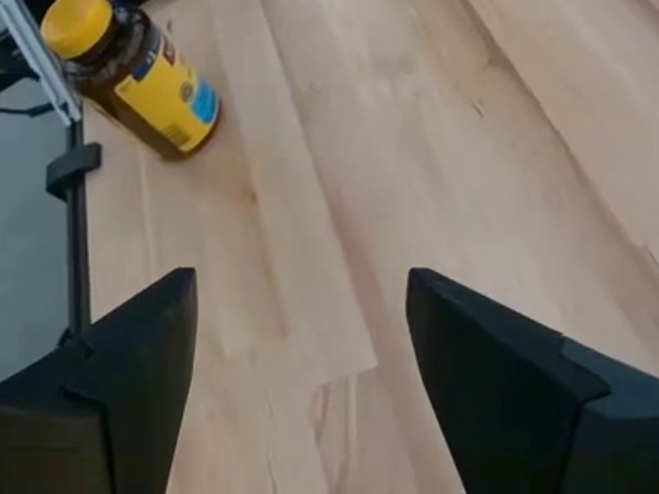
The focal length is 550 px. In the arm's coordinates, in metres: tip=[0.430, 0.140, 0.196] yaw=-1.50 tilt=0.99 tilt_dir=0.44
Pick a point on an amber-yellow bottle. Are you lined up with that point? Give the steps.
Amber-yellow bottle: at (128, 73)
Spot straight below the gripper: (474, 422)
Gap right in the image ≈ -0.159 m
Gap up in the image ≈ 0.209 m
Image right, in the arm's axes = (cos(yaw), sin(yaw)) = (cos(-1.50), sin(-1.50)) = (0.071, -0.997)
Image up, in the arm's axes = (-sin(yaw), cos(yaw)) = (0.997, 0.071)
Move = gap right · image right + gap up · image up = -0.159 · (0.071, -0.997) + 0.209 · (0.997, 0.071) = (0.197, 0.173) m
New position = tip + move = (0.430, 0.140) + (0.197, 0.173) = (0.627, 0.313) m
Length of the move = √(0.197² + 0.173²) = 0.262 m
Lined up (within 0.02 m)? 0.262 ≥ 0.02, so no
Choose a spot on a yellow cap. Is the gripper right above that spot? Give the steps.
Yellow cap: at (76, 22)
Spot straight below the gripper: (474, 422)
Gap right in the image ≈ -0.171 m
Gap up in the image ≈ 0.224 m
Image right, in the arm's axes = (cos(yaw), sin(yaw)) = (cos(-1.50), sin(-1.50)) = (0.071, -0.997)
Image up, in the arm's axes = (-sin(yaw), cos(yaw)) = (0.997, 0.071)
Move = gap right · image right + gap up · image up = -0.171 · (0.071, -0.997) + 0.224 · (0.997, 0.071) = (0.211, 0.186) m
New position = tip + move = (0.430, 0.140) + (0.211, 0.186) = (0.641, 0.326) m
Length of the move = √(0.211² + 0.186²) = 0.281 m
Lined up (within 0.02 m)? 0.281 ≥ 0.02, so no
